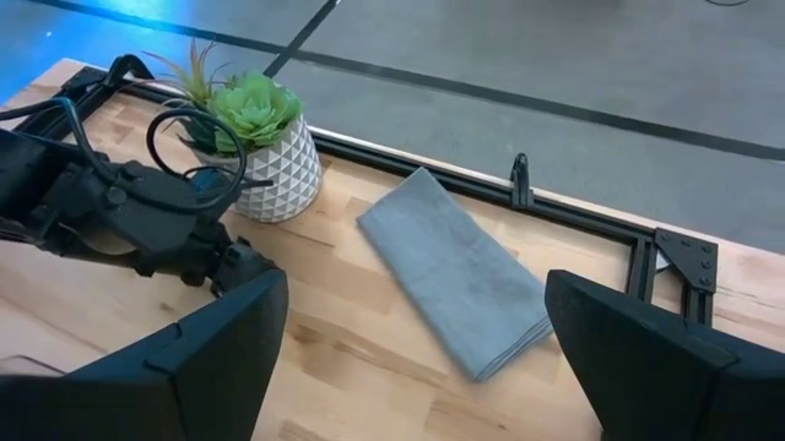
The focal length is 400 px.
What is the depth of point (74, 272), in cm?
51.2
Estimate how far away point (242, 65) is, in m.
2.124
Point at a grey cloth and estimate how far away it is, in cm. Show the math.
Position in the image: (475, 293)
Opposite edges: (399, 186), (520, 352)
Size in the image = √((520 − 399)² + (352 − 186)²) = 205 px
Real size ≈ 23.6 cm
Depth = focal length × real size ÷ size in the image = 400 × 23.6 ÷ 205 = 46.0 cm
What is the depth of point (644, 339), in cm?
7.3
